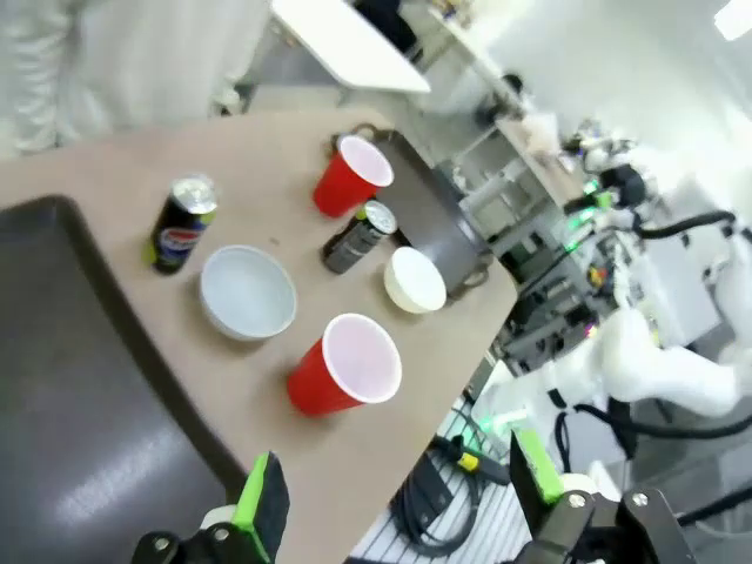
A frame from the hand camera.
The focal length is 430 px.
the on-screen vertical direction for getting the red cup to the dark can at pixel 358,235 is up
Pushing the Pepsi can at pixel 182,223 to the dark can at pixel 358,235 moves it, in depth from the camera, farther
To place the dark can at pixel 358,235 at the Pepsi can at pixel 182,223, the robot would have to move it horizontally to the left in the image.
To reach the red cup, the Pepsi can at pixel 182,223 would have to move horizontally in the image, toward the right.
